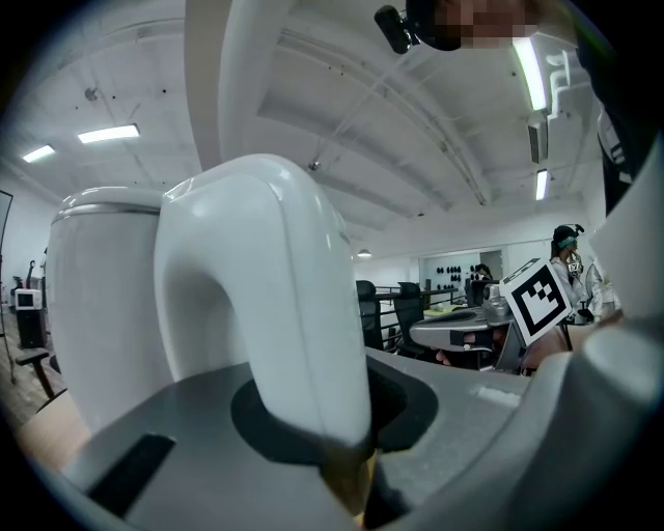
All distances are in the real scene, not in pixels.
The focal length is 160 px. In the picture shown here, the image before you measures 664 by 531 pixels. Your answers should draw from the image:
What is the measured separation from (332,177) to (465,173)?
9.900ft

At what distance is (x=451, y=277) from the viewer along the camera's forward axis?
5.457m

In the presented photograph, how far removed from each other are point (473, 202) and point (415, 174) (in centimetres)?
242.9

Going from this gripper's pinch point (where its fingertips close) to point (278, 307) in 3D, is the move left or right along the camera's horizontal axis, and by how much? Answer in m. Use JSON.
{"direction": "left", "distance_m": 0.029}

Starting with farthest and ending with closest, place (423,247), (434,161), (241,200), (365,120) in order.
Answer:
(423,247)
(434,161)
(365,120)
(241,200)

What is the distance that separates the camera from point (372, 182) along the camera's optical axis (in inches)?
139.95

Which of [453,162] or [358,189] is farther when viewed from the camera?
[358,189]

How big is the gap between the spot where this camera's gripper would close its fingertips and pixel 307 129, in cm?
288.6

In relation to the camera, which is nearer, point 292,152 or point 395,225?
point 292,152

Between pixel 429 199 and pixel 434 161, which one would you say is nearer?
pixel 434 161

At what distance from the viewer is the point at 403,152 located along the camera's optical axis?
98.58 inches

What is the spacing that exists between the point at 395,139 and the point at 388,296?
2.635 metres

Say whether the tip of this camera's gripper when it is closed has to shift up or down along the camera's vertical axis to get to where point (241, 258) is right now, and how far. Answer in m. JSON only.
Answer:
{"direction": "up", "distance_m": 0.056}

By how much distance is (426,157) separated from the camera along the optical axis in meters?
2.475

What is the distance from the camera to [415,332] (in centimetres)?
19.4

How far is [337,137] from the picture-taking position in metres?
2.193

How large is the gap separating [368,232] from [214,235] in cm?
599.0

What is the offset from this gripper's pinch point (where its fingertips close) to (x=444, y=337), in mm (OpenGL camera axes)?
(128, -36, -49)

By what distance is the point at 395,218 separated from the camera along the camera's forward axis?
543.6 centimetres

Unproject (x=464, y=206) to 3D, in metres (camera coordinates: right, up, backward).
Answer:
(4.096, 1.826, -3.928)

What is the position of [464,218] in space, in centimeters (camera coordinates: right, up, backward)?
(432.3, 154.9, -421.2)

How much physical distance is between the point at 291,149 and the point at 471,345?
352.6cm

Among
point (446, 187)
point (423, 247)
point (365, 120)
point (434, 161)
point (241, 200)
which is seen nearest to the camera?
point (241, 200)

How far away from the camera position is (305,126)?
1940 mm

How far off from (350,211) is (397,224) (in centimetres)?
193.7

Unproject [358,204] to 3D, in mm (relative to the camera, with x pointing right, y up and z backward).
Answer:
(772, 1865, -4649)

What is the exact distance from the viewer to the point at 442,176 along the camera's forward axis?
294.2 cm
